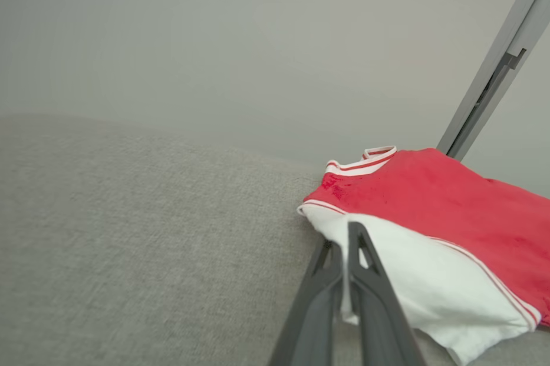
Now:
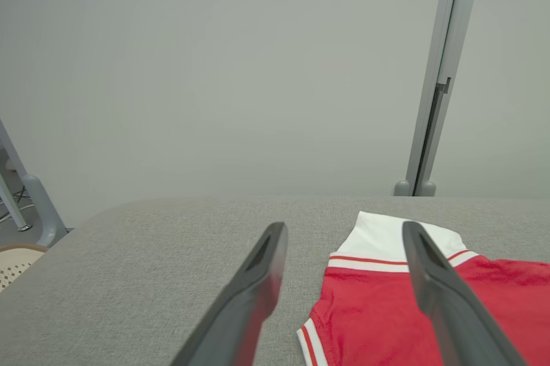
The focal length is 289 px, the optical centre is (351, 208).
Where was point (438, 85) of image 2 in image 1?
[507, 55]
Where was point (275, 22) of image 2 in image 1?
out of view
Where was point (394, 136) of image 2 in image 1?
[430, 108]
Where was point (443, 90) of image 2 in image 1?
[509, 65]
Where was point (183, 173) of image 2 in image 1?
[140, 88]
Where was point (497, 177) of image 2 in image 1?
[529, 188]
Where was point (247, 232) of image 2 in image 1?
[201, 218]
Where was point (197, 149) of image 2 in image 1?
[165, 60]
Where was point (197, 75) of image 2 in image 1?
out of view
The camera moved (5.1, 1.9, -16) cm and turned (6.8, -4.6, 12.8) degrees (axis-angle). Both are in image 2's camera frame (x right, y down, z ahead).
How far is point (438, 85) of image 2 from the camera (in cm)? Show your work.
Match in image 1: (507, 55)
Lens distortion: small
With the camera's turn undone = (507, 55) rotated by (-6.8, 4.6, -12.8) degrees = (493, 59)
Parallax in x = 493 - 438 = 55 px
Pixels from centre = 493 - 351 = 142 px
Depth = (focal length * move right - pixels from centre * move ahead) / parallax = (289 * 5.1 - 142 * (-16)) / 55 = (1473.9 - (-2272)) / 55 = 3745.9 / 55 = 68.1 cm
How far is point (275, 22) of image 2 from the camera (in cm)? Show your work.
Match in image 1: out of view, so can't triangulate
Depth ≈ 57.4 cm
